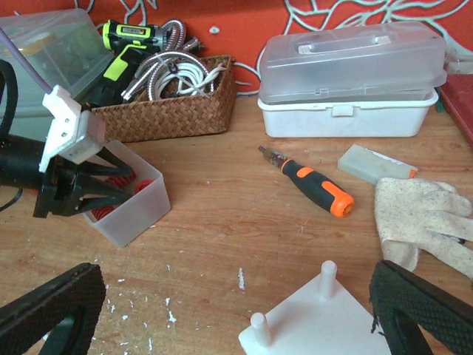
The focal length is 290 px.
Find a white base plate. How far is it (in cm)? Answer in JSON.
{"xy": [336, 325], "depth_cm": 27.7}
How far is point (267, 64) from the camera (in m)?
0.435
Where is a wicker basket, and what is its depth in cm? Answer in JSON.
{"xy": [166, 111], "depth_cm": 51.2}
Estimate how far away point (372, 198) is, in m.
0.395
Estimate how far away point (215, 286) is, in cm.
34.1
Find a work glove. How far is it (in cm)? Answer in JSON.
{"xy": [429, 222], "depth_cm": 33.3}
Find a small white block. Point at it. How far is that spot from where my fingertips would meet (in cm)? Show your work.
Where the fingertips would meet: pixel (236, 275), depth ~ 9.6 cm
Small white block: pixel (376, 165), depth ~ 41.2 cm
Forward = object depth - fingertip depth = 41.2 - 9.6 = 31.6 cm
Right of the fingertips ~ 20.5 cm
Down from the fingertips ~ -4.9 cm
Distance = sqrt(forward**2 + right**2 + down**2) = sqrt(31.6**2 + 20.5**2 + (-4.9)**2) = 38.0 cm
